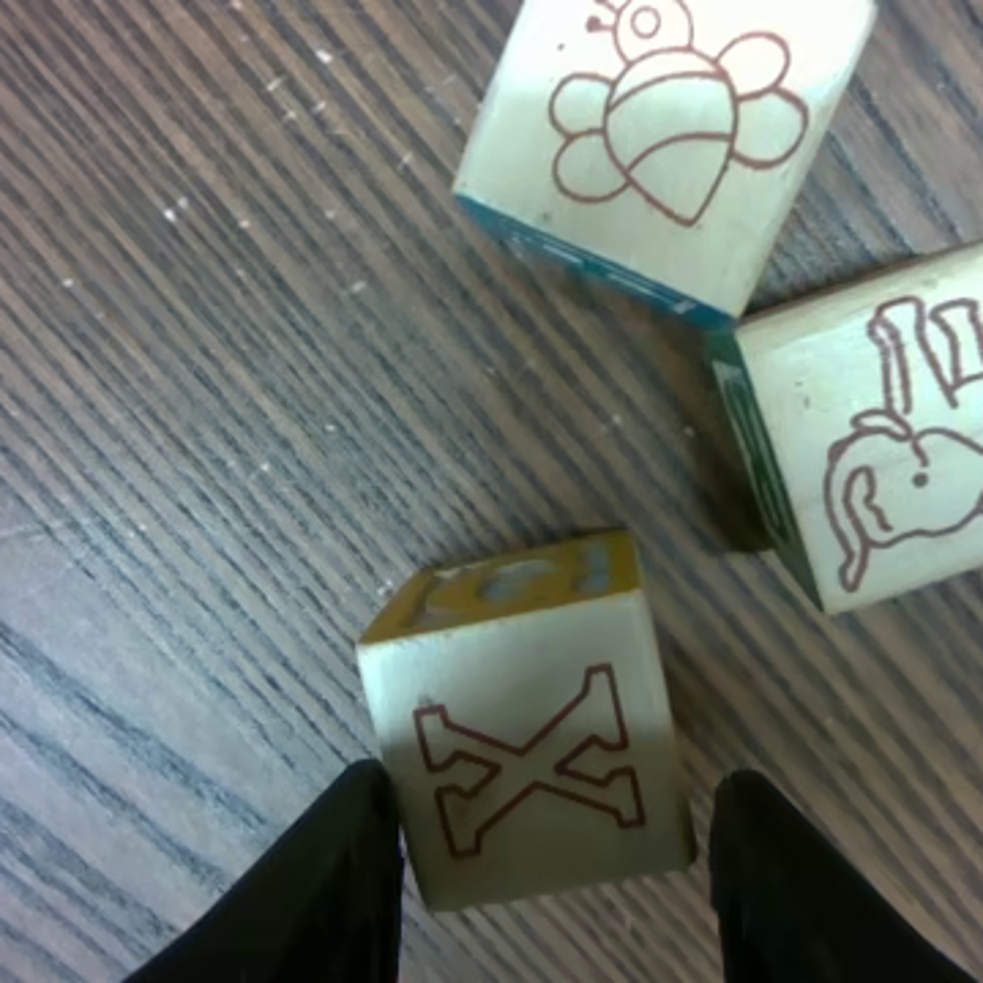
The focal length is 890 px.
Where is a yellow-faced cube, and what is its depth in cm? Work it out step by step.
Position in the image: (506, 653)
Opposite edges: (384, 755), (664, 696)
Size in the image = √((664 - 384)² + (755 - 696)²) = 286 px
Physical size ≈ 2.9 cm
Distance from the camera = focal length · physical size / size in the image = 890 · 2.9 / 286 = 9.0 cm
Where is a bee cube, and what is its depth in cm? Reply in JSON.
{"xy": [662, 99], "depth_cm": 7.9}
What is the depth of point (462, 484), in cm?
11.6
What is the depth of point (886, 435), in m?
0.083
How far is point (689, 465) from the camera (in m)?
0.114
